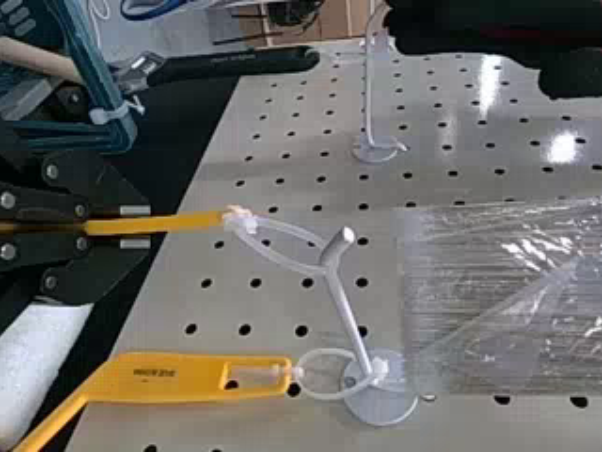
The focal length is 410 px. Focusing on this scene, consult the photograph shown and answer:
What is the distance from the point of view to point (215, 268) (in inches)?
9.42

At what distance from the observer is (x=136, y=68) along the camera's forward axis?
0.264m

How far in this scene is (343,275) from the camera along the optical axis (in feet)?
0.725

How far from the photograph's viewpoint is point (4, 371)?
0.579ft

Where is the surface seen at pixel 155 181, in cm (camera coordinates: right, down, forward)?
(-11.3, -3.4, 31.9)

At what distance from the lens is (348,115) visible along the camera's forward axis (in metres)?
0.333

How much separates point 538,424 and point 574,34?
172mm

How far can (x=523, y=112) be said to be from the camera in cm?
30.0

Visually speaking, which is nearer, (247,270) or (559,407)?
(559,407)

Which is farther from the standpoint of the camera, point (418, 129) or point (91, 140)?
point (418, 129)

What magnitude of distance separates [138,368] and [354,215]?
0.471 ft

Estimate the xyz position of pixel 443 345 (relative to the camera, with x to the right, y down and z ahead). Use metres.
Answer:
(0.034, 0.028, 0.096)

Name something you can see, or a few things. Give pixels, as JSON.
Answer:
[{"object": "clear hook", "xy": [335, 270]}, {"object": "paint roller", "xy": [162, 223]}]

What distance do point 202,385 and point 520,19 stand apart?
0.215 meters

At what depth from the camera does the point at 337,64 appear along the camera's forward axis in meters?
0.403

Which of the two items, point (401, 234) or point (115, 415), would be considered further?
point (115, 415)

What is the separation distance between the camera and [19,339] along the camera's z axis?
185mm

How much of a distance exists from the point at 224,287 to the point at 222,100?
233 millimetres
